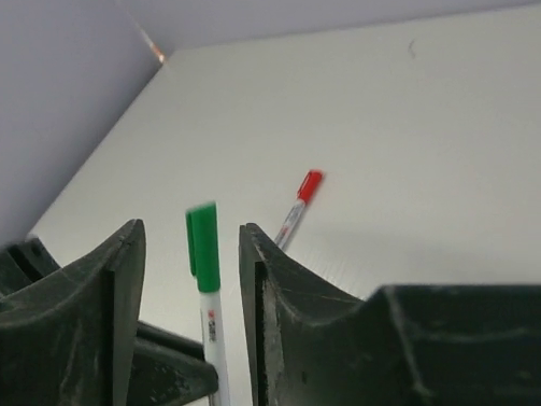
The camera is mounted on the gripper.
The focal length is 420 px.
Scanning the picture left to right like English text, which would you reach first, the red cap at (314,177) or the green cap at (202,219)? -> the green cap
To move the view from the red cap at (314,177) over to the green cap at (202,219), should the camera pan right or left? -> left
